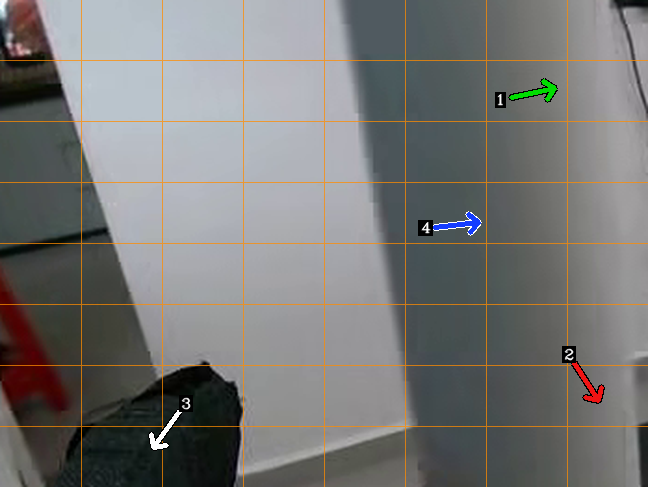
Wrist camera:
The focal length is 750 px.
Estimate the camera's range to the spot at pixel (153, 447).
8.0 cm

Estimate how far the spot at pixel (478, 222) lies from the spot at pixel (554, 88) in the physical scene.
1.5 cm

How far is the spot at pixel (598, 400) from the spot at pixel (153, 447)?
5.0 cm

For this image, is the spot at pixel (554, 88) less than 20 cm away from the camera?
Yep

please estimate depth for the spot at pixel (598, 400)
8.2 cm

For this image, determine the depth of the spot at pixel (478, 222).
7.8 cm

